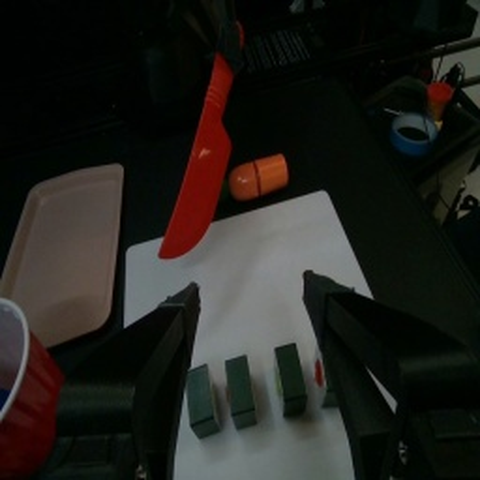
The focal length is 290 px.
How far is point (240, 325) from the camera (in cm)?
30.4
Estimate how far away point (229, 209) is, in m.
0.388
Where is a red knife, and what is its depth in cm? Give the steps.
Position in the image: (195, 205)
Edge pixels: (190, 155), (225, 165)
Span in the image = √((225 - 190)² + (165 - 155)²) = 36 px
Actual span ≈ 3.8 cm
Depth = focal length · actual span / span in the image = 290 · 3.8 / 36 = 30.6 cm
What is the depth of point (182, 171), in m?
0.436
